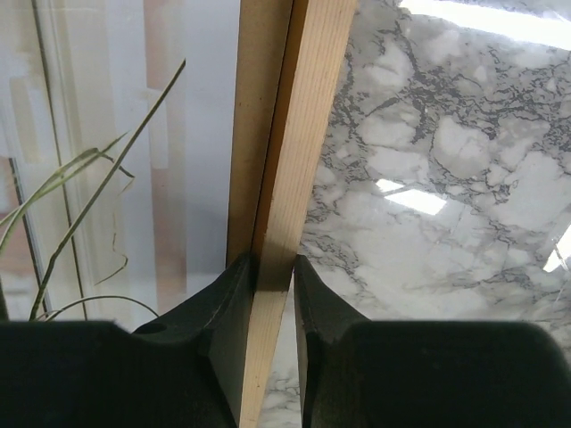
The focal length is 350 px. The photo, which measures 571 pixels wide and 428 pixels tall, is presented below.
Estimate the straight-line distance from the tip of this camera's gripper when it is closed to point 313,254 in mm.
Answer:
25

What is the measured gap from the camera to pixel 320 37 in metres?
0.107

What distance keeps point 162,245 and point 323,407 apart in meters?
0.098

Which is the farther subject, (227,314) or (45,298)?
(45,298)

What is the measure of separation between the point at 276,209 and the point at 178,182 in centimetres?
3.7

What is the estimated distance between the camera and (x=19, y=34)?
0.097 m

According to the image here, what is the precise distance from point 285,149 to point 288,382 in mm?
150

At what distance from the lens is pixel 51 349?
33mm

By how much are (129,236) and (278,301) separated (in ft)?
0.214

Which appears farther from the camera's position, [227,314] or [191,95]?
[191,95]

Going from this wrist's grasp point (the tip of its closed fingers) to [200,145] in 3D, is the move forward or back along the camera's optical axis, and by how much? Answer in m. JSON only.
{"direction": "back", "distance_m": 0.025}

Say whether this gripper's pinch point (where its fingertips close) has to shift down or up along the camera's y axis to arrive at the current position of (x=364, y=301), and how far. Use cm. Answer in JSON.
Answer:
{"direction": "down", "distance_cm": 2.7}

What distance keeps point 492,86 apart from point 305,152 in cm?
9.4

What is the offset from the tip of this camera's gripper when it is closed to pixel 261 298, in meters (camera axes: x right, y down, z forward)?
(-0.004, 0.014, -0.004)

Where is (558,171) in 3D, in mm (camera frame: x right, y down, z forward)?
(147, -25, 187)

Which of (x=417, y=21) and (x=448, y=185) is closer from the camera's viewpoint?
(x=417, y=21)

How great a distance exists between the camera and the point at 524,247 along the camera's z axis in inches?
8.26

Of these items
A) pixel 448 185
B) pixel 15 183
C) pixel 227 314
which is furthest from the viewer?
pixel 448 185

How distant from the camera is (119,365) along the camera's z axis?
4.1 centimetres

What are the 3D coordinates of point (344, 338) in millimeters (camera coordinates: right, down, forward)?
(6, 14, 39)

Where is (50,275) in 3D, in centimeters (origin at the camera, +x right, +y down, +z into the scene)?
(-9.0, 2.2, 13.1)

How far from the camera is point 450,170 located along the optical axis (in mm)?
166

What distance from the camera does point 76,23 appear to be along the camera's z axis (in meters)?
0.099

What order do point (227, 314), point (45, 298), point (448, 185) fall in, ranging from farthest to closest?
point (448, 185) → point (45, 298) → point (227, 314)

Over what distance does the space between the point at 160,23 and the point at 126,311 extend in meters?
0.112

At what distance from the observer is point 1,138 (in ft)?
0.350

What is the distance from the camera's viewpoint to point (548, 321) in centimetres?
26.0
